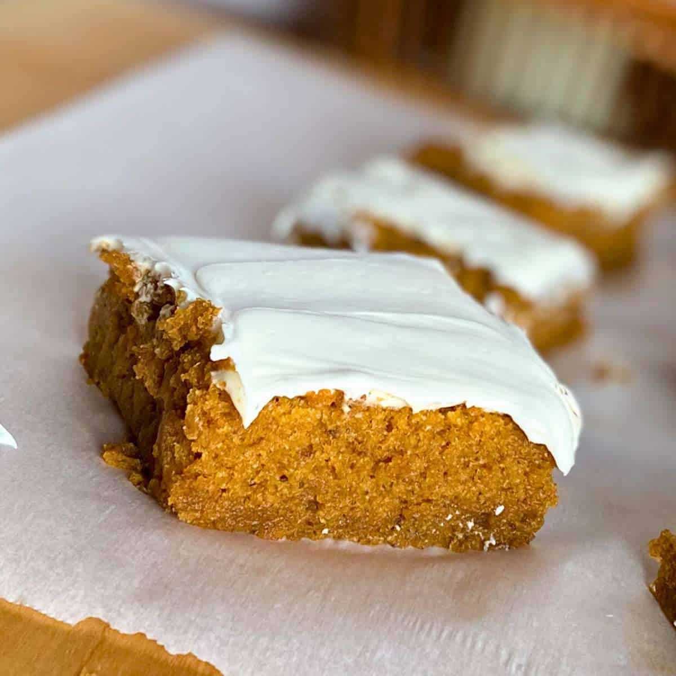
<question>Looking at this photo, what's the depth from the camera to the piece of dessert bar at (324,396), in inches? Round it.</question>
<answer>8 inches</answer>
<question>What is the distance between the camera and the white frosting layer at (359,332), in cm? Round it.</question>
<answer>20 centimetres</answer>
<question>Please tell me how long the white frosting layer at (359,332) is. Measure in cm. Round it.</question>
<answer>7 centimetres</answer>
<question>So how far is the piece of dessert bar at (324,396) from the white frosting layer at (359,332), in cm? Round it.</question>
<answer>1 centimetre</answer>
